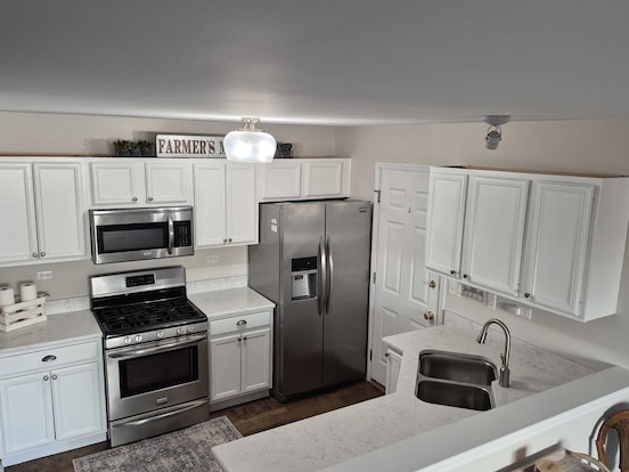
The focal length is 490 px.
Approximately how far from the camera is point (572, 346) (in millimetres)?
3007

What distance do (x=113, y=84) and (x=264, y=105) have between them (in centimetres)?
62

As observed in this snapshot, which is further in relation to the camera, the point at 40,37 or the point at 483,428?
the point at 483,428

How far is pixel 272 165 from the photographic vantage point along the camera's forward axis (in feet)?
14.5

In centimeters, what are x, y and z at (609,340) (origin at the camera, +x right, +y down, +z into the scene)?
(169, 60, 283)

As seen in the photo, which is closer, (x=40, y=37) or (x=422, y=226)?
(x=40, y=37)

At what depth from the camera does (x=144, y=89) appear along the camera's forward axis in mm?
1400

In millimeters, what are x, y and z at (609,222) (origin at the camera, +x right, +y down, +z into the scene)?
(1531, -68, 2555)

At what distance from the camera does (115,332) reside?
11.7 feet

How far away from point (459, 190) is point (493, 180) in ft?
0.89

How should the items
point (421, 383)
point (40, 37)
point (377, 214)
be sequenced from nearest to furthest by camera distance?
point (40, 37) → point (421, 383) → point (377, 214)

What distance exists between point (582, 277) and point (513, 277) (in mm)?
394

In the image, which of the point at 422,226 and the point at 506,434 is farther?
the point at 422,226

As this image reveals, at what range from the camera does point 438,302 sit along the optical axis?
3.90 m

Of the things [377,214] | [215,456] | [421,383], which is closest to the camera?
[215,456]

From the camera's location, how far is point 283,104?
174 centimetres

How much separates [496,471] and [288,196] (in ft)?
9.61

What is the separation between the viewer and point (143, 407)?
375 centimetres

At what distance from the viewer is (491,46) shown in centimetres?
67

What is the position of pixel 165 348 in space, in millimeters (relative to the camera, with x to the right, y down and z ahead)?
(-1150, 867, 3750)

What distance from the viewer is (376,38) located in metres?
0.64

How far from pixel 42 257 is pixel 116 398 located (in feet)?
3.87

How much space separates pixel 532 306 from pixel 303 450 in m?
1.57
